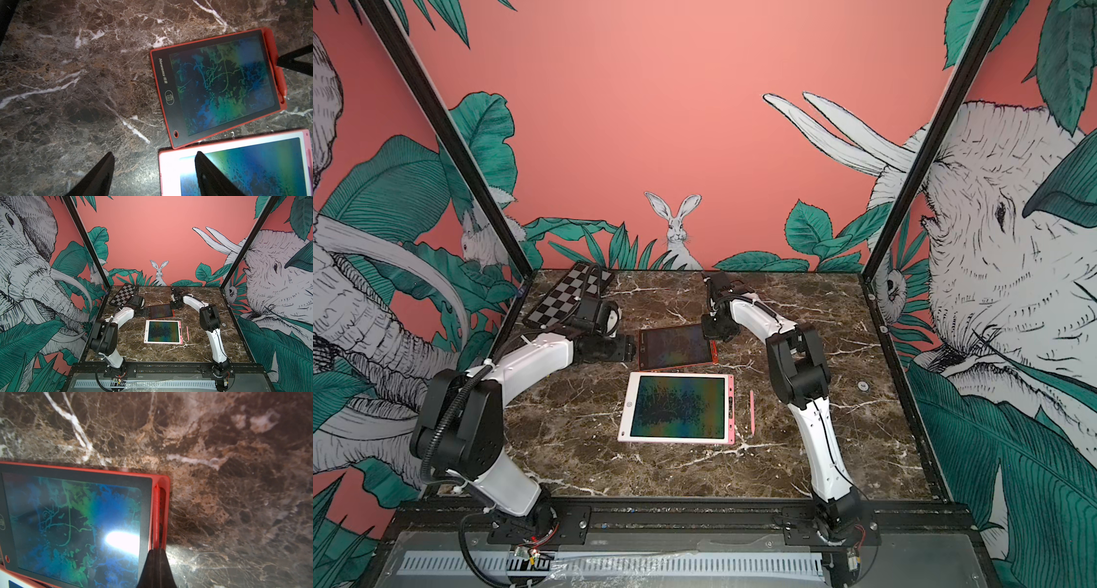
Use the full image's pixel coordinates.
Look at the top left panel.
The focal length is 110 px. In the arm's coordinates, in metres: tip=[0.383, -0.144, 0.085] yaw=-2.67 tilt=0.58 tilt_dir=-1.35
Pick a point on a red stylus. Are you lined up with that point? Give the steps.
Red stylus: pixel (281, 81)
Where the gripper would land: (147, 136)
Error right in the image ≈ 0.240 m
Error up in the image ≈ 0.081 m
Image right, in the arm's axes = (cos(yaw), sin(yaw)) = (cos(-2.67), sin(-2.67)) = (-0.891, -0.454)
Image up, in the arm's axes = (-sin(yaw), cos(yaw)) = (0.454, -0.891)
Move = error right * image right + error up * image up = 0.240 * (-0.891, -0.454) + 0.081 * (0.454, -0.891) = (-0.177, -0.181) m
Goal = tip + move = (0.383, -0.144) + (-0.177, -0.181) = (0.206, -0.325) m
Distance to move = sqrt((-0.177)^2 + (-0.181)^2) = 0.253 m
Lined up (within 0.02 m)? 0.253 >= 0.02, so no
